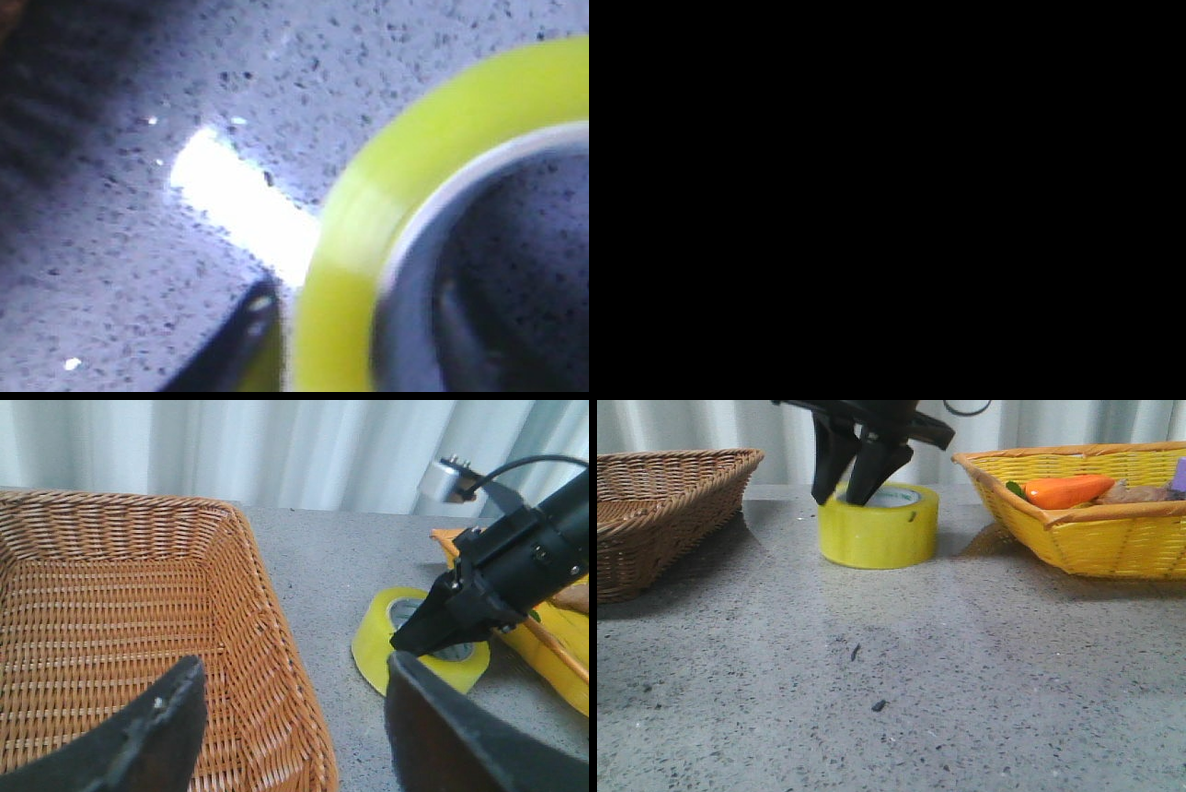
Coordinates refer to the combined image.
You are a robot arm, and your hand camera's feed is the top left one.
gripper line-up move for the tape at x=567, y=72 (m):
0.039 right, then 0.040 up
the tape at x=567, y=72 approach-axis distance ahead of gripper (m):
0.022
